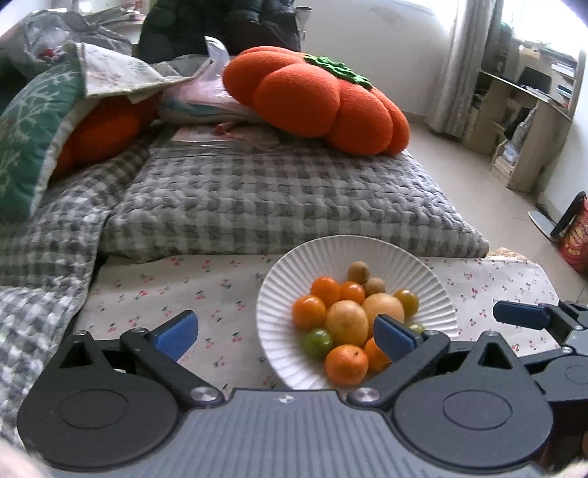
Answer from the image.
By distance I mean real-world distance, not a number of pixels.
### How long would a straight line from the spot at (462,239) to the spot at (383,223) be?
15.0 cm

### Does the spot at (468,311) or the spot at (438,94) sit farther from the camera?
The spot at (438,94)

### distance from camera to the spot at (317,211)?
34.9 cm

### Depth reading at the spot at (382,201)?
36.2 cm

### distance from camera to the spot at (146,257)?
33.3 cm

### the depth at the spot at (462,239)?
37.1 cm

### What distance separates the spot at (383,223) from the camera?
35.6 cm

